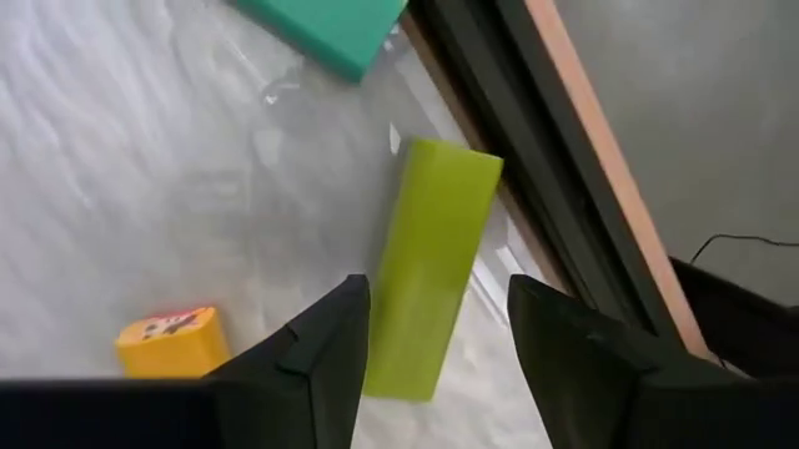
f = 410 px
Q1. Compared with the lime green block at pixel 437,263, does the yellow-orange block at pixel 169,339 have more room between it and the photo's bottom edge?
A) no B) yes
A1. A

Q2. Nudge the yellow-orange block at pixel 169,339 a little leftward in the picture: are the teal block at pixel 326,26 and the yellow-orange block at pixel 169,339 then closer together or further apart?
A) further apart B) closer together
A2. A

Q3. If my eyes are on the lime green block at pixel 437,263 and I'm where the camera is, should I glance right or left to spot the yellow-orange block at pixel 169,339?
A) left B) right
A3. A

